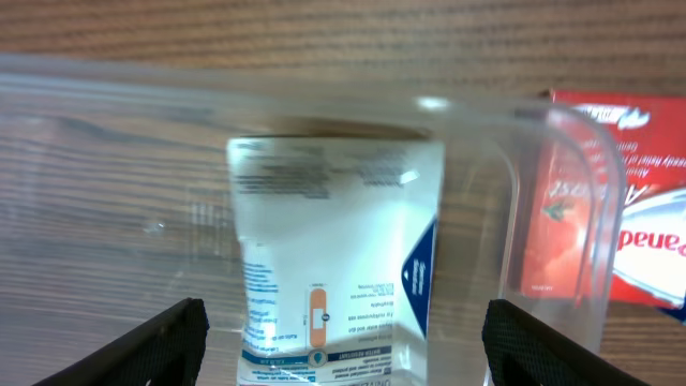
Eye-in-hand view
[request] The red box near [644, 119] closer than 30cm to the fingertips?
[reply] yes
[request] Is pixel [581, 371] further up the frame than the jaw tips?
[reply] no
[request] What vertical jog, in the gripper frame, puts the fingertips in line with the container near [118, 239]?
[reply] 2.9cm down
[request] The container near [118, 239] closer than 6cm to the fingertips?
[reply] no
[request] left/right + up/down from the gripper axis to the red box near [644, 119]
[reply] 12.4cm right and 4.0cm up
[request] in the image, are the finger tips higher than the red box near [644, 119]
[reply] no
